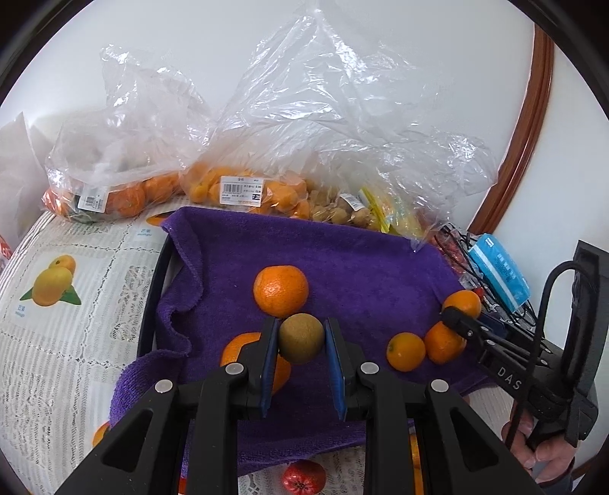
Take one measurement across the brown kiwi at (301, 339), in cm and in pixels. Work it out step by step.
Physical size ≈ 2.6 cm
Opposite edges: (301, 313), (301, 364)
Apparent size = 364 - 313 = 51 px
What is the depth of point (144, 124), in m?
0.14
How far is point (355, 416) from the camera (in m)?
0.07
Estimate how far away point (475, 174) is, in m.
0.20
